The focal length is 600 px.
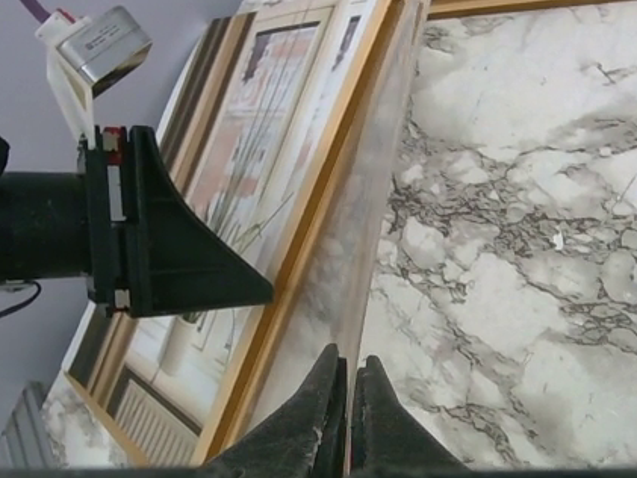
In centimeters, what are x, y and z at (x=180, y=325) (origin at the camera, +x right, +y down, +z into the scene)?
(-11.1, 7.1, 49.2)

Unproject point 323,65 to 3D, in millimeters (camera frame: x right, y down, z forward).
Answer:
(5, -132, 471)

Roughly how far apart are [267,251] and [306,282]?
0.053 metres

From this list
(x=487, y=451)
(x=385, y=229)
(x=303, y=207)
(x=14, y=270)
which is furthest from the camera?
(x=303, y=207)

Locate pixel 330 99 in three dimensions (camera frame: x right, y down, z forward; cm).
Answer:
(1.0, -10.2, 44.7)

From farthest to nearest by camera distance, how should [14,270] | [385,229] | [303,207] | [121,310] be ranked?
[303,207] > [385,229] > [121,310] > [14,270]

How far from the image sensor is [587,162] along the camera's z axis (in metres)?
0.274

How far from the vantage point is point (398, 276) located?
33.9 centimetres

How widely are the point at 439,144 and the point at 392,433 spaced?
0.283 meters

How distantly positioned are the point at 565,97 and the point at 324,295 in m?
0.183

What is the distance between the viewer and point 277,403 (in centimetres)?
37.8

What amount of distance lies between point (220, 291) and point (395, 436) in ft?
0.876

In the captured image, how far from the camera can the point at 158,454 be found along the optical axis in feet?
1.495

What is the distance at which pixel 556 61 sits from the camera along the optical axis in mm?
309

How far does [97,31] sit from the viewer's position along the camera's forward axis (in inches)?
12.00

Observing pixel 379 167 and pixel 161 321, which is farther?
pixel 161 321

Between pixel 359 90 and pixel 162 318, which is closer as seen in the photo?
pixel 359 90

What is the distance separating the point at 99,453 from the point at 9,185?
32.0 cm

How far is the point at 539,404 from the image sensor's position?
249 millimetres

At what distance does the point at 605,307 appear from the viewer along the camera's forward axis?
0.242m

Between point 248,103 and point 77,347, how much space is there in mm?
316

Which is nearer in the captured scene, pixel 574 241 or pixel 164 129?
pixel 574 241

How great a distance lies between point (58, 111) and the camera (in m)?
0.634
